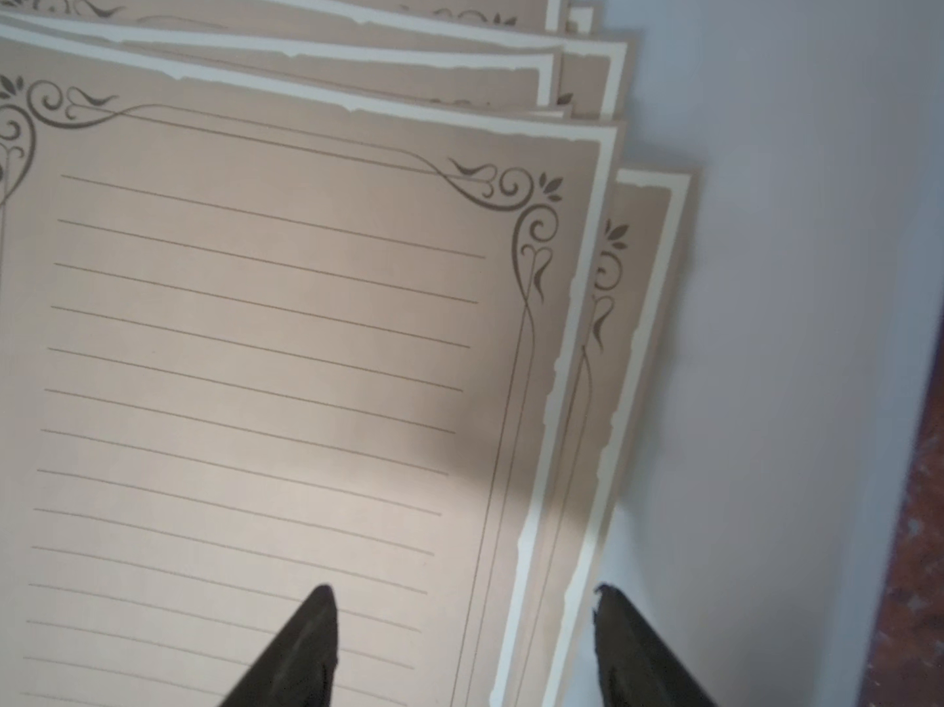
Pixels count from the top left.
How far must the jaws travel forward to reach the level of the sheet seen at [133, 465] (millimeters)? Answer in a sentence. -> The along-axis distance from the fingertips to the sheet seen at [133, 465] works out to 44 mm.
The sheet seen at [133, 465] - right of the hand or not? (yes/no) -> no
